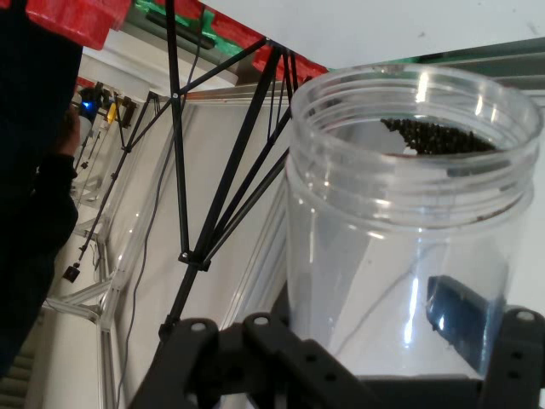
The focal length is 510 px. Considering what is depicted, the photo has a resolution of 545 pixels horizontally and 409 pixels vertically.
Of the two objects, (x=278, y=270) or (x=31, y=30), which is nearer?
(x=31, y=30)

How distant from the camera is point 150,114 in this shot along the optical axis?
11.629ft

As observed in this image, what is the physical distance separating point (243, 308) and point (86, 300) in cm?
232.0

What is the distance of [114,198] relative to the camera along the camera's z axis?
13.206ft

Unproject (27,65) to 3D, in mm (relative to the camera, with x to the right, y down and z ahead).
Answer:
(-406, -232, 864)

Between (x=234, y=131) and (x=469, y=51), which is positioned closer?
(x=469, y=51)

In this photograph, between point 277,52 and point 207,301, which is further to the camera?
point 207,301

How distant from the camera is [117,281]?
3038 mm

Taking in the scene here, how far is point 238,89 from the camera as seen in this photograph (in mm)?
1860

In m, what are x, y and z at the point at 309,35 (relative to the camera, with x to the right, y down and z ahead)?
(0.051, -0.229, 0.700)

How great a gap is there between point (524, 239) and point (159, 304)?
5.922 ft

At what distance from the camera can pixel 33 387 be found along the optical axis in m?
3.80

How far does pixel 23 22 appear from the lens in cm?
85.0

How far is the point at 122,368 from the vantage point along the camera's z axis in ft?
8.04

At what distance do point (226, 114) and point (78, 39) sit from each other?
1.39 metres

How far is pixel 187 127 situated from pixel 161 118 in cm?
81.9

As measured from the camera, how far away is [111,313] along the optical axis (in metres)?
2.97
